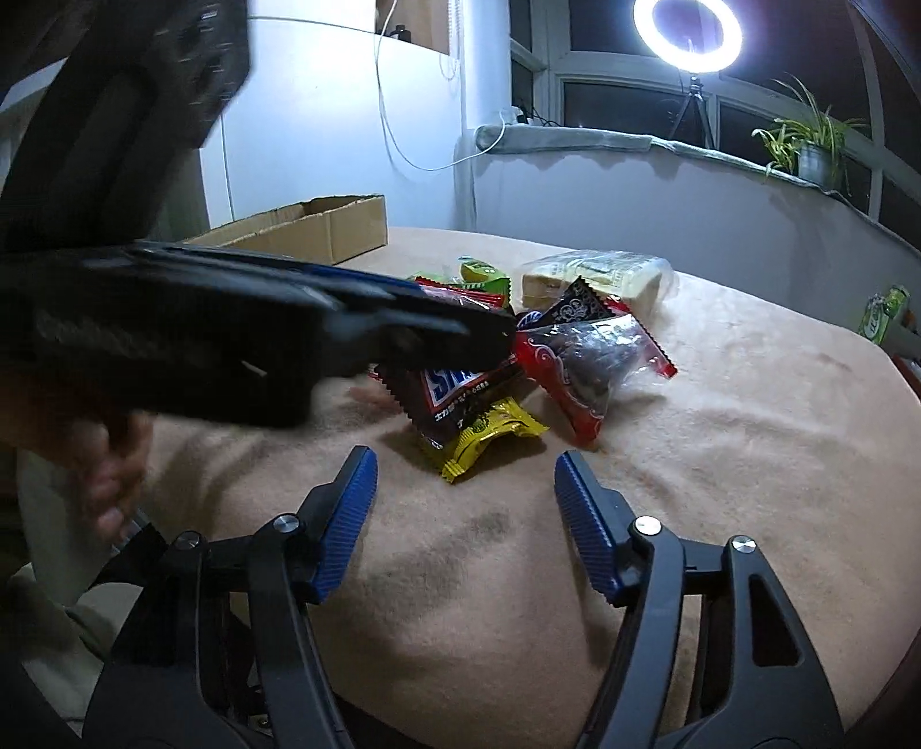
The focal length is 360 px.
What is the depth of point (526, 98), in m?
1.13
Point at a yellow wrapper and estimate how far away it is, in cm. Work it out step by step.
Location: (506, 417)
Edges: (435, 463), (527, 413)
Apparent size = √((527 - 435)² + (463 - 413)²) = 105 px
True size ≈ 4.2 cm
Depth = focal length · true size / apparent size = 360 · 4.2 / 105 = 14.4 cm
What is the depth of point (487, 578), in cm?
9.3
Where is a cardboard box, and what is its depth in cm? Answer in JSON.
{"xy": [324, 230], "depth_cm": 32.8}
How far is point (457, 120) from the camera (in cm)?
74.1
